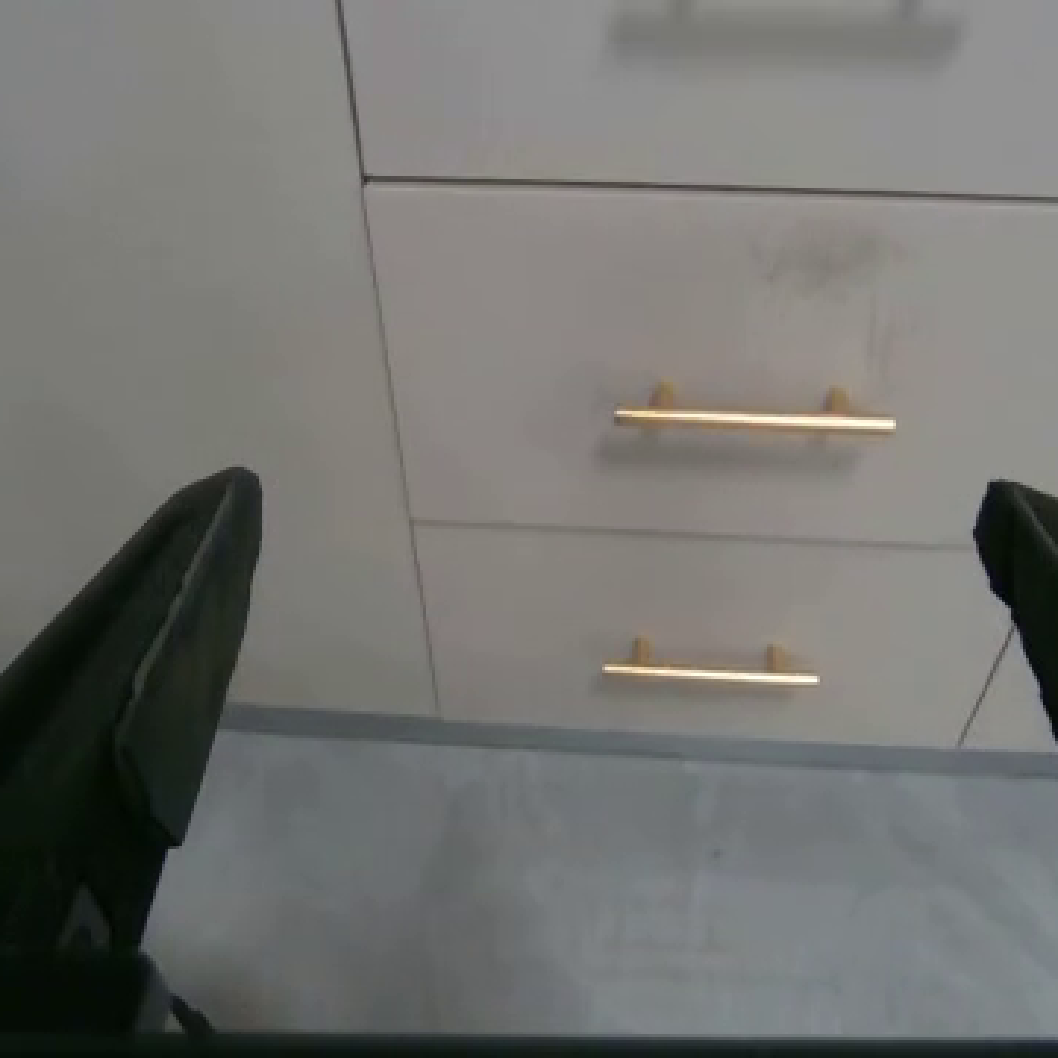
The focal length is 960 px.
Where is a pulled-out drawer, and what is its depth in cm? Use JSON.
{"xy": [877, 618], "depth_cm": 61.8}
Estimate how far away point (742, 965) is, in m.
0.70
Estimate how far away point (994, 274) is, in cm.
45.5
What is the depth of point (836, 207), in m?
0.44
